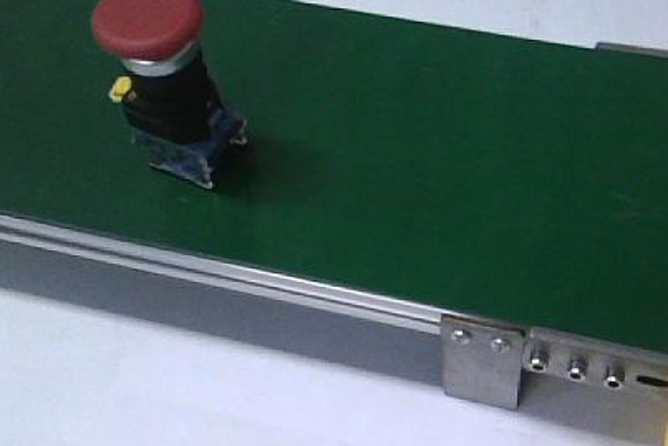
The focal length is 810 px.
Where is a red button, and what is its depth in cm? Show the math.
Pixel: (146, 19)
Opposite edges: (91, 19), (201, 19)
Span in pixels = 201 − 91 = 110 px
Physical span ≈ 3.8 cm
Depth = focal length × physical span ÷ span in pixels = 810 × 3.8 ÷ 110 = 28.0 cm
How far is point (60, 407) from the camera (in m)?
0.37
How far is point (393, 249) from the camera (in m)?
0.32
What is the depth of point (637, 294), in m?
0.30
